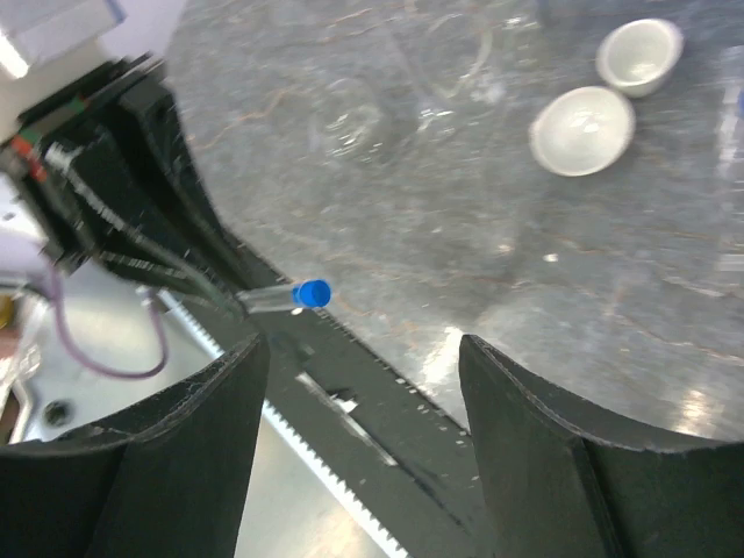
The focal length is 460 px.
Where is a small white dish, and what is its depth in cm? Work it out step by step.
Position in the image: (639, 55)
Edge pixels: (609, 34), (670, 72)
Apparent size = √((670 - 609)² + (72 - 34)²) = 72 px
Actual size ≈ 4.8 cm
Distance = focal length · actual size / apparent size = 460 · 4.8 / 72 = 30.7 cm
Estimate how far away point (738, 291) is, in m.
0.28
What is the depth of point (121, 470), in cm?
6.0
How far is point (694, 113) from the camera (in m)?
0.31
